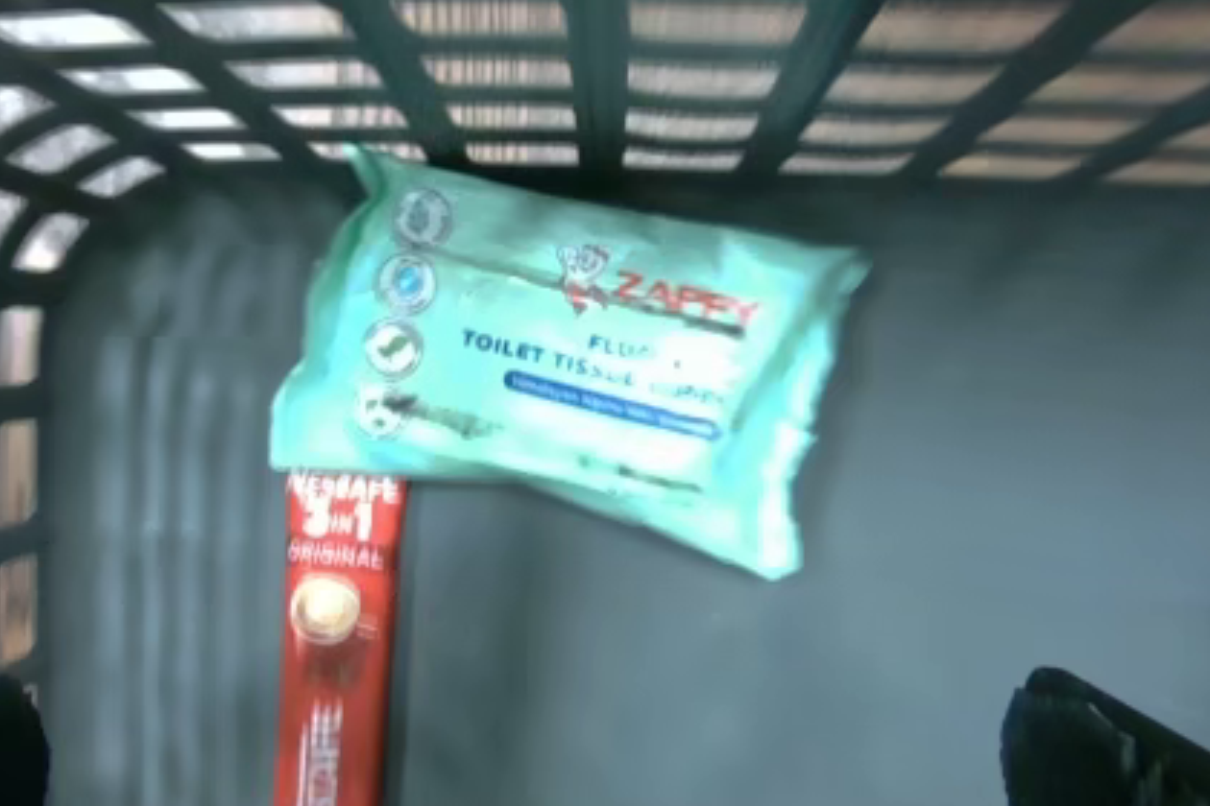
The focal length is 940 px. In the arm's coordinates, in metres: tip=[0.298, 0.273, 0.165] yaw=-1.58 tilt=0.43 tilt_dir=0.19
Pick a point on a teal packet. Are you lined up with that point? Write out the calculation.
Teal packet: at (563, 346)
Going straight down, the gripper lands at: (578, 506)
Gap right in the image ≈ -0.002 m
Gap up in the image ≈ 0.041 m
Image right, in the arm's axes = (cos(yaw), sin(yaw)) = (cos(-1.58), sin(-1.58)) = (-0.009, -1.000)
Image up, in the arm's axes = (-sin(yaw), cos(yaw)) = (1.000, -0.009)
Move = gap right · image right + gap up · image up = -0.002 · (-0.009, -1.000) + 0.041 · (1.000, -0.009) = (0.041, 0.002) m
Target = tip + move = (0.298, 0.273) + (0.041, 0.002) = (0.339, 0.275) m
Distance to move = √(0.041² + 0.002²) = 0.041 m
Lined up (within 0.02 m)? 0.041 ≥ 0.02, so no
